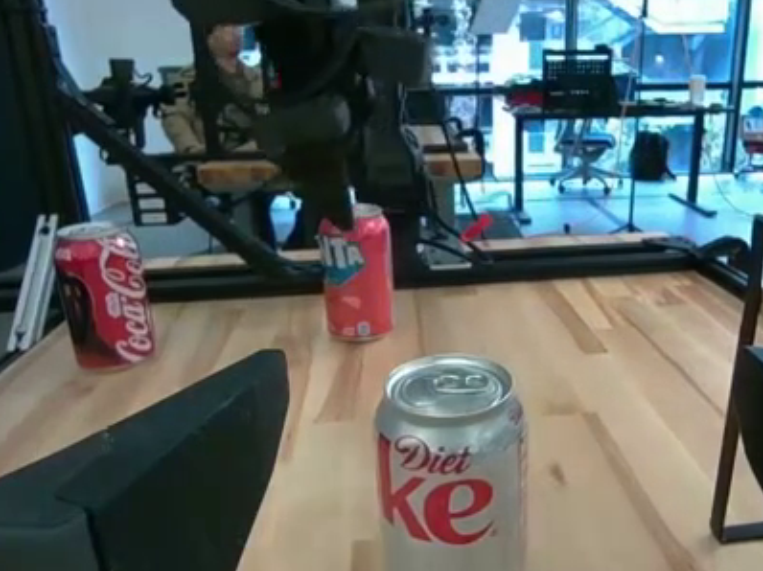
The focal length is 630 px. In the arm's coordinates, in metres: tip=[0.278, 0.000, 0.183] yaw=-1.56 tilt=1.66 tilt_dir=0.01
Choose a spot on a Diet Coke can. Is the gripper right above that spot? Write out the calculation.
Diet Coke can: pixel (451, 472)
Going straight down, the gripper lands: below the image
Gap right in the image ~ -0.017 m
Gap up in the image ~ 0.103 m
Image right, in the arm's axes = (cos(yaw), sin(yaw)) = (cos(-1.56), sin(-1.56)) = (0.011, -1.000)
Image up, in the arm's axes = (-sin(yaw), cos(yaw)) = (1.000, 0.011)
Move = gap right * image right + gap up * image up = -0.017 * (0.011, -1.000) + 0.103 * (1.000, 0.011) = (0.103, 0.018) m
New position = tip + move = (0.278, 0.000) + (0.103, 0.018) = (0.381, 0.018) m
Length of the move = sqrt(0.103**2 + 0.018**2) = 0.105 m
Lined up (within 0.02 m)? 0.105 >= 0.02, so no
